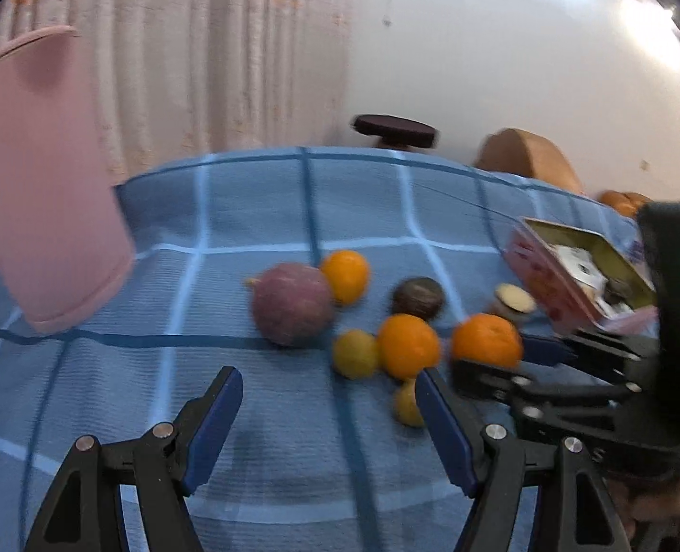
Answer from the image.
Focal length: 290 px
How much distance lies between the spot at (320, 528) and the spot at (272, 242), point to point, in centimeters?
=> approximately 22.4 centimeters
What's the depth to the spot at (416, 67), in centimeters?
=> approximately 189.1 centimeters
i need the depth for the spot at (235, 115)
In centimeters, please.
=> approximately 106.6 centimeters
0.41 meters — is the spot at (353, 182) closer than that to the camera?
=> yes
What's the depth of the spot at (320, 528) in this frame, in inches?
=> approximately 3.7 inches
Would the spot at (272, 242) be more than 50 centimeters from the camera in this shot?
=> no
